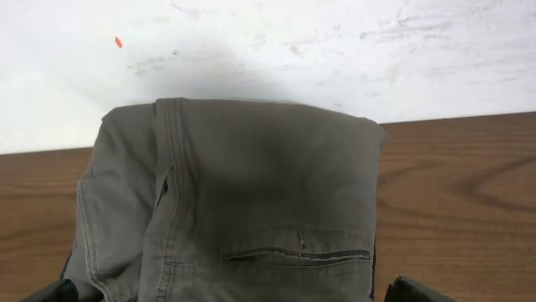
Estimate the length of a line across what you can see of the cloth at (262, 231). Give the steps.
True span ≈ 25.0 cm
Endpoints: (78, 227), (374, 235)
Apparent span = √((374 − 78)² + (235 − 227)²) = 296 px
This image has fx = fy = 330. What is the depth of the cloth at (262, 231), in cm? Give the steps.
Depth = focal length × true span ÷ apparent span = 330 × 25.0 ÷ 296 = 27.9 cm
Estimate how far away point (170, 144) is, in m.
0.31
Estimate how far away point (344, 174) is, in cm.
30.2
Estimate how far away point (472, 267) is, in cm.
33.5
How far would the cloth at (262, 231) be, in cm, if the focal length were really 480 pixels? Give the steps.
Depth = focal length × true span ÷ apparent span = 480 × 25.0 ÷ 296 = 40.5 cm
